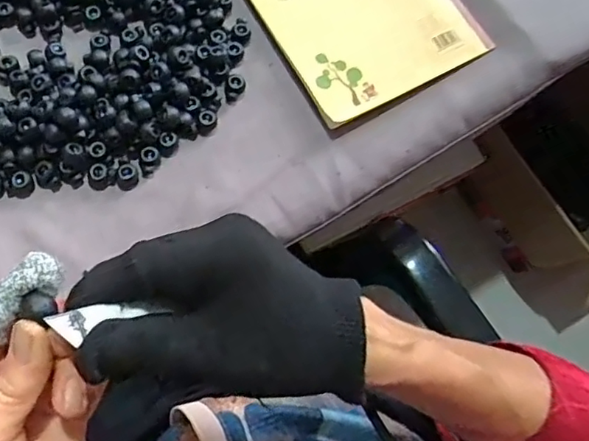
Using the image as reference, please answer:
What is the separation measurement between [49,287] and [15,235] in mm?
160

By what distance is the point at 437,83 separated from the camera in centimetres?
43.8

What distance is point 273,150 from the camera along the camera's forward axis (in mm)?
411

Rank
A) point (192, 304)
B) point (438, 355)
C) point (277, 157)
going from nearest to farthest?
point (192, 304), point (438, 355), point (277, 157)

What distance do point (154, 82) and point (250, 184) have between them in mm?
100

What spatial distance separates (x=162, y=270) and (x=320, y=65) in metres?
0.24

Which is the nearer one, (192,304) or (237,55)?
(192,304)

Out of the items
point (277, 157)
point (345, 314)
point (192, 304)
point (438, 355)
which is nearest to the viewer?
point (192, 304)

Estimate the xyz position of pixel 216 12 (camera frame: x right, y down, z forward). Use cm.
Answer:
(-6.0, -16.0, 41.5)

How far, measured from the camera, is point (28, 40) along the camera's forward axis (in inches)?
15.61

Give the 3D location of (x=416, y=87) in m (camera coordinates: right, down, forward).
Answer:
(0.087, -0.100, 0.431)

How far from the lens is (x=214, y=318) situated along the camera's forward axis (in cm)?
23.0

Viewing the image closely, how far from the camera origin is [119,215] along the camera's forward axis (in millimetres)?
377

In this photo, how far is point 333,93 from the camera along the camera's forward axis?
41.7 centimetres

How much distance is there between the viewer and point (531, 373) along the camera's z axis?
0.32m

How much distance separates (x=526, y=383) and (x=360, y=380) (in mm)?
101

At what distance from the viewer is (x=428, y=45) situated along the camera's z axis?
0.44m

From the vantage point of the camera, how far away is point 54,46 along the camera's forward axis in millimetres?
384

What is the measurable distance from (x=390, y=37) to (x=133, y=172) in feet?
0.72

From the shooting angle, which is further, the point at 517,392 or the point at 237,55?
the point at 237,55

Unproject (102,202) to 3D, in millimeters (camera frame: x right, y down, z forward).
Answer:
(-134, -12, 378)

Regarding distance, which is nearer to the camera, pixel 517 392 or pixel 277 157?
pixel 517 392

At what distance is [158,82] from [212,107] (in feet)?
0.14
